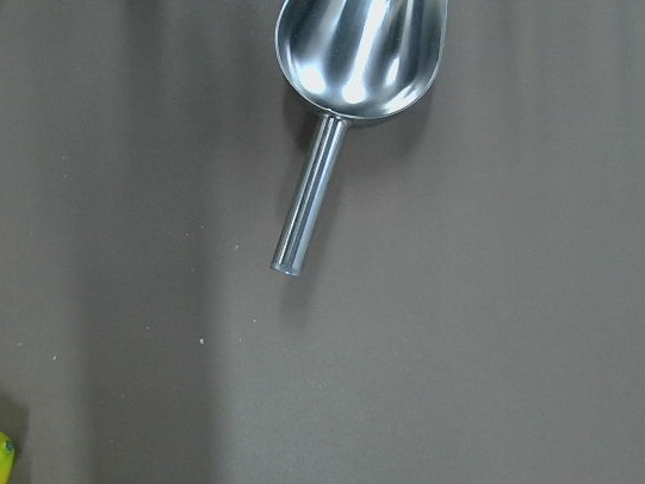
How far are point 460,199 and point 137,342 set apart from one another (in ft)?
0.776

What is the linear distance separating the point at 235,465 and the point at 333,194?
0.194 m

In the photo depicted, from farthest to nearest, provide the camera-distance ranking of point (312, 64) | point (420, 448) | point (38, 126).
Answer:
point (420, 448)
point (38, 126)
point (312, 64)

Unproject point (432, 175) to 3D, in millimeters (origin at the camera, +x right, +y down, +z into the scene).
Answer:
(73, -44, 372)

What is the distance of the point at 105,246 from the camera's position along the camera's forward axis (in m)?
0.362

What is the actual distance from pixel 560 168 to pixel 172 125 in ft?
0.857

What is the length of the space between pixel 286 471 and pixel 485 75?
0.978ft

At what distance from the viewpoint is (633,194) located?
37.9 centimetres

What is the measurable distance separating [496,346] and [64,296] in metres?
0.292

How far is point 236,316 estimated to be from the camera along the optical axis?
1.209 ft

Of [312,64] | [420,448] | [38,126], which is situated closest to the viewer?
[312,64]

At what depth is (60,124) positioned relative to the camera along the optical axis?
357 mm

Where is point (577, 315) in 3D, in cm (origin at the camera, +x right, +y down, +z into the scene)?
(17.3, 5.0, 38.1)

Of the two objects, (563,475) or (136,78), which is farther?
(563,475)

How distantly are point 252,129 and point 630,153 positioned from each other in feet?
0.834

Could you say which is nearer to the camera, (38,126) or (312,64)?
(312,64)

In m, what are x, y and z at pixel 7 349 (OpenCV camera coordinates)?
(-0.210, 0.072, 0.361)

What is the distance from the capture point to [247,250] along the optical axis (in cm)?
36.7

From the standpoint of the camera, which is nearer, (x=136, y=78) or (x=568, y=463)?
(x=136, y=78)

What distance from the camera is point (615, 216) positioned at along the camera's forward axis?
37.9 cm

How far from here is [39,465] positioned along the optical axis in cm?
36.6

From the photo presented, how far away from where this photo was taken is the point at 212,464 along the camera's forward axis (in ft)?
1.220

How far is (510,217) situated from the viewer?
1.231ft
